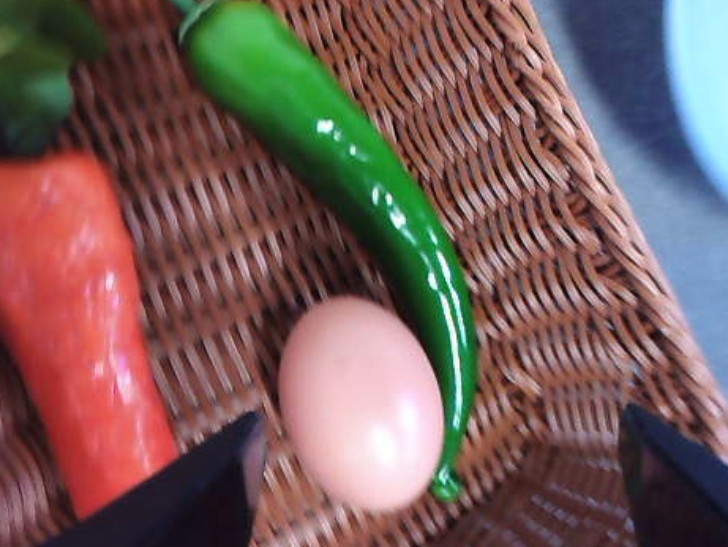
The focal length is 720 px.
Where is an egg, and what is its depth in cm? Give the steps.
Position in the image: (360, 403)
Endpoints: (321, 304), (401, 506)
Size in pixels = √((401 − 321)² + (506 − 304)²) = 217 px
Real size ≈ 6.0 cm
Distance = focal length × real size ÷ size in pixels = 720 × 6.0 ÷ 217 = 19.9 cm
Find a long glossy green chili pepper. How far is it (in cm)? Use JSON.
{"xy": [251, 64], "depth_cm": 20.4}
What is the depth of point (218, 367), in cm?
21.6
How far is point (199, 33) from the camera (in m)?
0.203
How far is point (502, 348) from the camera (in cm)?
25.4
